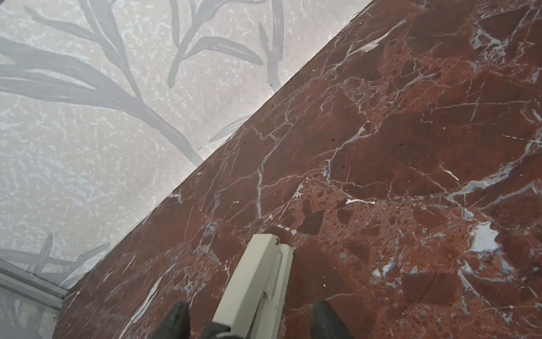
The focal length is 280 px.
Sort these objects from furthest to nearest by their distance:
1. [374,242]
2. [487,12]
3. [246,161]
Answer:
1. [246,161]
2. [487,12]
3. [374,242]

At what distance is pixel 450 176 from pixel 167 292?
0.328 meters

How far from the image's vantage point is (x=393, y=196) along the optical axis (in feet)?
0.808

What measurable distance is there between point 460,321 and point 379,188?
0.108 metres

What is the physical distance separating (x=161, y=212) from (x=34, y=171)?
0.736 ft

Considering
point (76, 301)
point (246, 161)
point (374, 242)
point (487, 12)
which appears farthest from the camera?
point (76, 301)

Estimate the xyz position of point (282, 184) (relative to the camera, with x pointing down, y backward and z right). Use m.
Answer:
(0.016, -0.339, 0.013)

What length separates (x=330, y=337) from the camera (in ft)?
0.255

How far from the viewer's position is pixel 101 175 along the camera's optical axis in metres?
0.490

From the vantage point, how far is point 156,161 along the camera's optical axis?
51.4 cm

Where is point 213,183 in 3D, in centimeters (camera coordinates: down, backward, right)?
(2.0, -43.9, -9.4)

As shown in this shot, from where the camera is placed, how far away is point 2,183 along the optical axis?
43.6cm

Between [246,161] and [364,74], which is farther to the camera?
[246,161]

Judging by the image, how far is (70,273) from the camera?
1.797 ft

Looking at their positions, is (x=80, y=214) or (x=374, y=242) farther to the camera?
(x=80, y=214)

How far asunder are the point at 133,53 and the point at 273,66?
24.3 cm

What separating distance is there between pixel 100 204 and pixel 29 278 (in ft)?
0.629

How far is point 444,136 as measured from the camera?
9.94 inches

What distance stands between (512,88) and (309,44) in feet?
1.112

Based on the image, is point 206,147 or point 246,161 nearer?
point 246,161

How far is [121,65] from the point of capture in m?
0.428

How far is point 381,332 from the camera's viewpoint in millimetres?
194

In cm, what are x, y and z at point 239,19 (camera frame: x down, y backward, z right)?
(-23.9, -46.0, -5.5)
